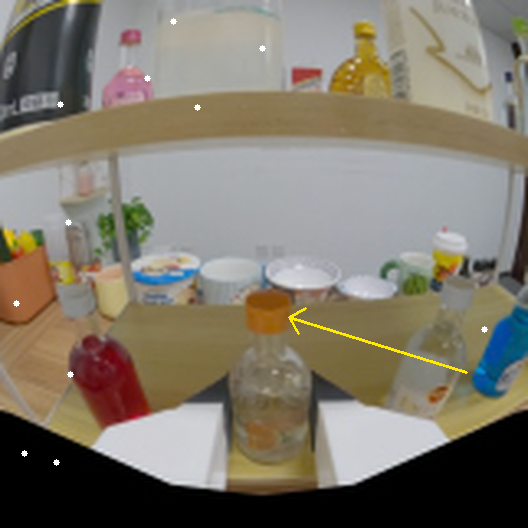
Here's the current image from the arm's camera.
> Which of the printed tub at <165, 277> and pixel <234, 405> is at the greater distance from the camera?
the printed tub at <165, 277>
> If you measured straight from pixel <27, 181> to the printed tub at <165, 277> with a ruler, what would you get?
approx. 88.5 centimeters
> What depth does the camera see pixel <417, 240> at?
approx. 202.3 centimeters
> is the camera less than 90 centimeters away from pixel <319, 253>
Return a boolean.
false
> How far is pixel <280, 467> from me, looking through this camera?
approx. 12.9 centimeters
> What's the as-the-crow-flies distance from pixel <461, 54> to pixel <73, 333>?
approx. 65.4 centimeters
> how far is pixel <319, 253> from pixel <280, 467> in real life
approx. 197.1 centimeters
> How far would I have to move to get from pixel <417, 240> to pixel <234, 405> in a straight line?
approx. 227.6 centimeters
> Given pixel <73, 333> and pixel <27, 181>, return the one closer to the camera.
pixel <73, 333>
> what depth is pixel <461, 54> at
approx. 6.7 centimeters
